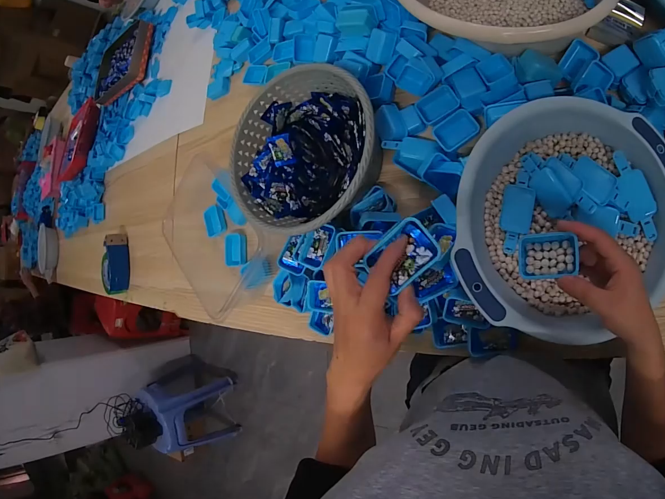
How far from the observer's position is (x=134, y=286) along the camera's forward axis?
0.903 metres

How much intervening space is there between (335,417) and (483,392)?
0.493 feet

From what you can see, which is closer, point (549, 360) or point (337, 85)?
point (549, 360)

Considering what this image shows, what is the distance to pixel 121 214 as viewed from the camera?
94.8cm

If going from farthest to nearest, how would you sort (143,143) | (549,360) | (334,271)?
(143,143), (549,360), (334,271)

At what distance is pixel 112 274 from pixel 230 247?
0.528 metres

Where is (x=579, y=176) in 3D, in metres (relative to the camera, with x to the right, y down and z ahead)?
(0.274, -0.084, 0.310)

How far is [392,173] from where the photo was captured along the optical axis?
485mm

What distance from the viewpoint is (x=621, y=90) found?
0.294 m

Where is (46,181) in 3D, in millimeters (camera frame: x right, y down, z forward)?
(-1580, -365, 1397)

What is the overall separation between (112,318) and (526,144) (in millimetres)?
1898

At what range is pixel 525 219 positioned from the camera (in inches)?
14.13

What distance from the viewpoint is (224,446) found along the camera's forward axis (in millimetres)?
1819

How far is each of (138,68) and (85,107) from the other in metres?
0.559

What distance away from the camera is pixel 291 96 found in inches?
19.30

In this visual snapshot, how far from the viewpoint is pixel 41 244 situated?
151.8 cm

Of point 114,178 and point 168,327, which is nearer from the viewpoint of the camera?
point 114,178

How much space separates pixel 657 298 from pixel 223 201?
0.676 metres

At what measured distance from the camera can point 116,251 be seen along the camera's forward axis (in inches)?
34.39

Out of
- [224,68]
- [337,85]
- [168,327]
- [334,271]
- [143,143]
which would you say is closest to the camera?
[334,271]

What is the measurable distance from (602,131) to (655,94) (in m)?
0.089

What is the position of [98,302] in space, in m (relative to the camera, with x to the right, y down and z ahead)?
(-1.316, 0.291, 1.602)

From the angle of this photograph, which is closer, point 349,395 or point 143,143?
point 349,395
